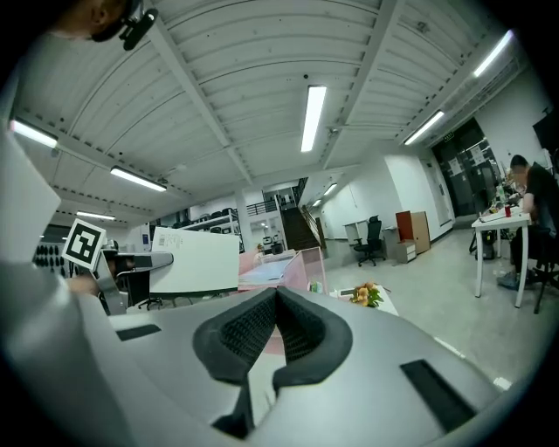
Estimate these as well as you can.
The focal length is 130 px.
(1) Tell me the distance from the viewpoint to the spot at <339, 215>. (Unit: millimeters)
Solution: Depth: 5187 mm.
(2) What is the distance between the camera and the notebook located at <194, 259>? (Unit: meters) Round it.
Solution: About 0.24 m from the camera.
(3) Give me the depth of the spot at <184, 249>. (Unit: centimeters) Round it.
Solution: 23 cm or so.
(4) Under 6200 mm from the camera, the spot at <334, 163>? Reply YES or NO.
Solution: YES
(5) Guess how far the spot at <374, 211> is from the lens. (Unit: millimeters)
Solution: I'd say 3200 mm.
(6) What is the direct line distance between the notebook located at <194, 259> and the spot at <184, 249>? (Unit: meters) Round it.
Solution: approx 0.03 m
